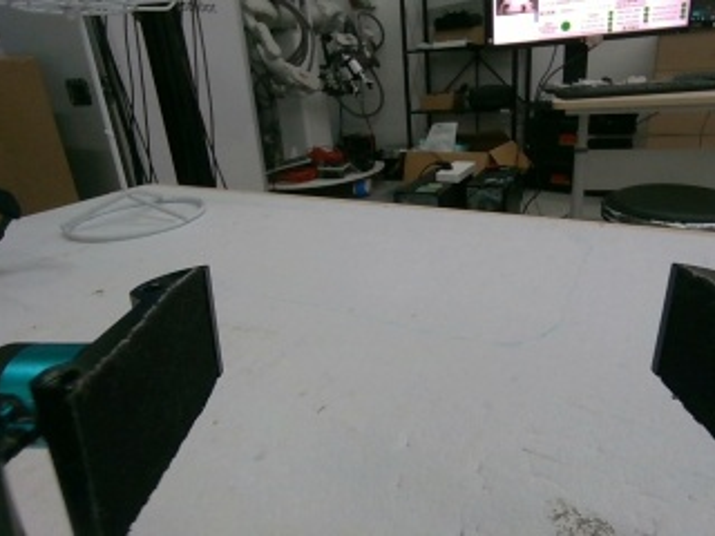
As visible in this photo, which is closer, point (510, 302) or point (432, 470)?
point (432, 470)

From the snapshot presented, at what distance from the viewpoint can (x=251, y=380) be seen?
233mm

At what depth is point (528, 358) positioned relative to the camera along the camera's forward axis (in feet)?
0.739

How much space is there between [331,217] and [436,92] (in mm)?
2999

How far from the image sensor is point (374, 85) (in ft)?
10.468

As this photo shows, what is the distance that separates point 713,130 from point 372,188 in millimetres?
1718

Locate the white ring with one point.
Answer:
[132, 211]

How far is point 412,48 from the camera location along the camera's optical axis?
3067mm

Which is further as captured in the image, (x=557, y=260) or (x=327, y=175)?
(x=327, y=175)

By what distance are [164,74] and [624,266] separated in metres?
0.996

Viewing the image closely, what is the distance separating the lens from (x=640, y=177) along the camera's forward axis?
5.382ft

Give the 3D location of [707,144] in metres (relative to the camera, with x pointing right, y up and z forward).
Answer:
(1.543, 0.548, 2.045)

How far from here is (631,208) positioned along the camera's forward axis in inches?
42.22

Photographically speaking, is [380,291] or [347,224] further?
[347,224]

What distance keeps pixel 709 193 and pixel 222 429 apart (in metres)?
1.325

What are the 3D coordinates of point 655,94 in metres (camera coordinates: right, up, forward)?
(0.810, 0.470, 1.267)

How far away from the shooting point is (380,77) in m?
3.187

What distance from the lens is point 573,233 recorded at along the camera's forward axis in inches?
14.56
